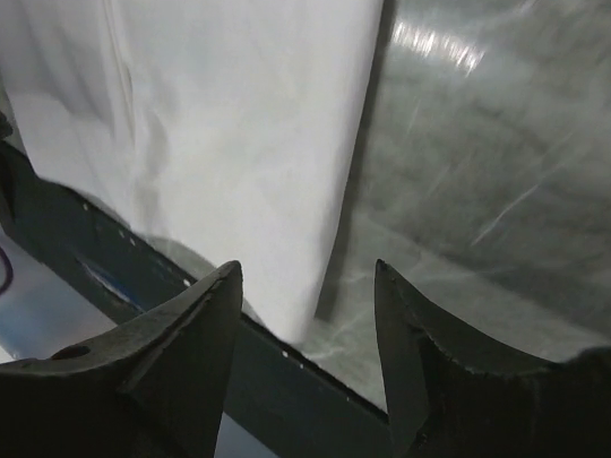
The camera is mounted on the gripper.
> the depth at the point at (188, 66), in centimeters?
Roughly 18.9 centimeters.
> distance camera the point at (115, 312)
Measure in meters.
I'd say 0.375 meters.
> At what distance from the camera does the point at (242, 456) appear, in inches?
Maybe 14.7 inches.
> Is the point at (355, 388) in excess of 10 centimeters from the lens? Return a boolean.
true
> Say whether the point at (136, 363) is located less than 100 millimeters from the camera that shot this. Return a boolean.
true
